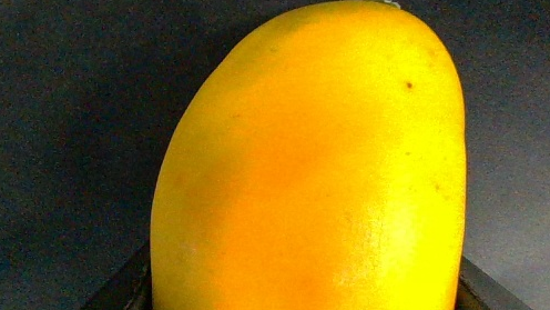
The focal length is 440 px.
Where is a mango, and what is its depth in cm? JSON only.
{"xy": [316, 223], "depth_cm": 6.6}
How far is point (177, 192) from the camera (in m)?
0.075
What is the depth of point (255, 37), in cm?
8.3
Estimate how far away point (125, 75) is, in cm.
13.0
